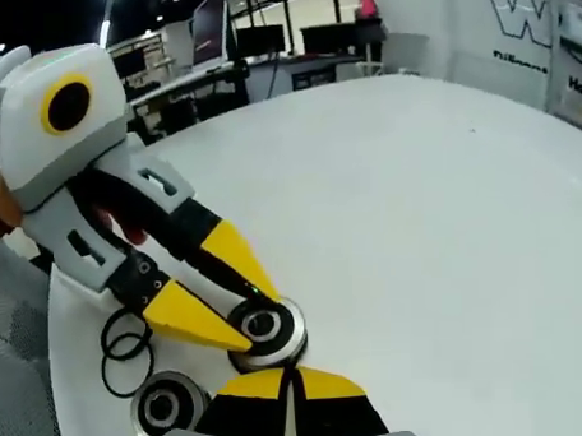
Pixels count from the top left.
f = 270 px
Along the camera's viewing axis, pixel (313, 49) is 271 cm out.
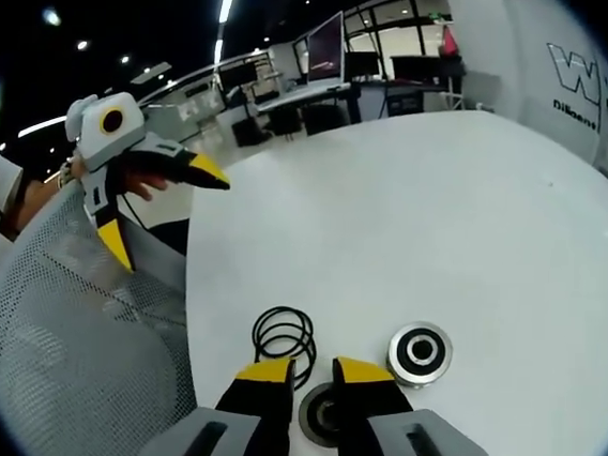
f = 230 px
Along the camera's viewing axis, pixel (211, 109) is 403 cm out.
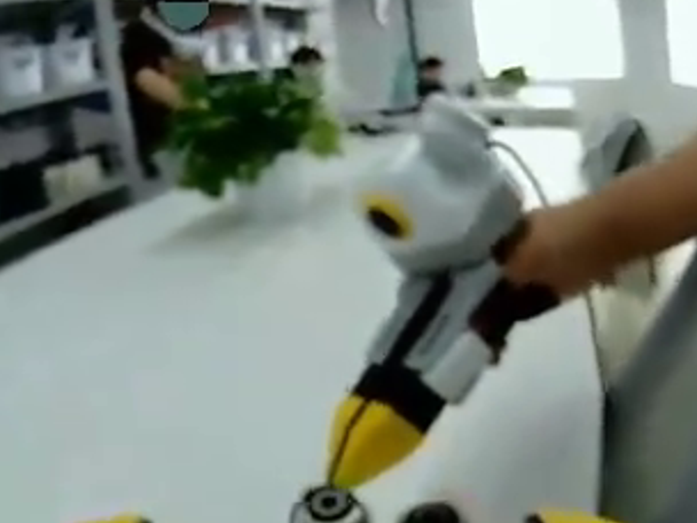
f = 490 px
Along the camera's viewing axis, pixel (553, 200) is 85 cm out.
